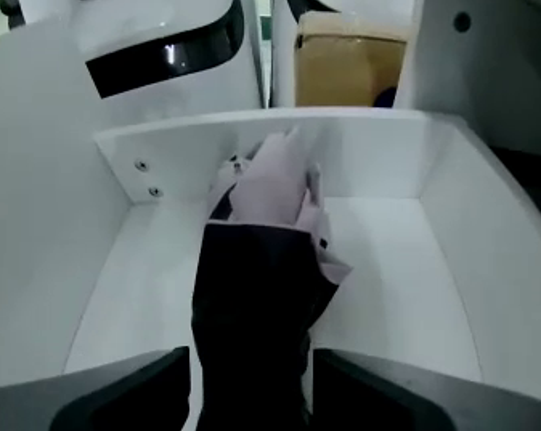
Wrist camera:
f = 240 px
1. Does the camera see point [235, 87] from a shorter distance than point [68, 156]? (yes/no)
no
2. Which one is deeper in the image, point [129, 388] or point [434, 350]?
point [434, 350]
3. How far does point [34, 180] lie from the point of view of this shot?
4.5 inches
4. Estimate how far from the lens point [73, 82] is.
5.5 inches
